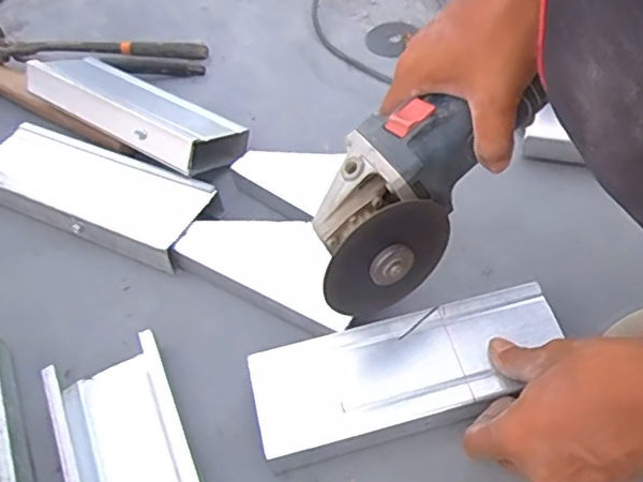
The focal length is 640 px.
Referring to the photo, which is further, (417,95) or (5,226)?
(5,226)

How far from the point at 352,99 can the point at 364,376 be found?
331 millimetres

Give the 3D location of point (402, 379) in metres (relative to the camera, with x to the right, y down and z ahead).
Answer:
(0.056, 0.095, 0.436)

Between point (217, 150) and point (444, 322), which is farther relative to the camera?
point (217, 150)

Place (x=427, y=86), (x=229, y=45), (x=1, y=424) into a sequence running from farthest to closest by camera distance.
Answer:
1. (x=229, y=45)
2. (x=1, y=424)
3. (x=427, y=86)

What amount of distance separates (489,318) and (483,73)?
0.182m

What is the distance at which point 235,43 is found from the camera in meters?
0.769

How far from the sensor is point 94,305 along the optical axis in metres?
0.539

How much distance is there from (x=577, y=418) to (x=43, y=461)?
0.358m

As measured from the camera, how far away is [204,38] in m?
0.778

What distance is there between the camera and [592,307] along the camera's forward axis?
469mm

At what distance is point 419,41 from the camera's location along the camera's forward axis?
391 mm

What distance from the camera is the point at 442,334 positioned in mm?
452

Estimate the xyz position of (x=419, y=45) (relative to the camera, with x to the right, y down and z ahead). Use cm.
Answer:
(6.0, -12.0, 39.0)

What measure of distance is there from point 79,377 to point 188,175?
0.190 m

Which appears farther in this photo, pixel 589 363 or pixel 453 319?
pixel 453 319

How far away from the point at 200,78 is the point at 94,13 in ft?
0.657

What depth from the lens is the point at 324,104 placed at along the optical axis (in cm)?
67.3

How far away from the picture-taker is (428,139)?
0.389 m

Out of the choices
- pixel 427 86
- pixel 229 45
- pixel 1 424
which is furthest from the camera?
pixel 229 45

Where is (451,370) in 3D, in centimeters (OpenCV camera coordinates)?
(9.0, 8.9, 43.6)

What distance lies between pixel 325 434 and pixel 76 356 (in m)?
0.213

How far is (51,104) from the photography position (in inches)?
25.55
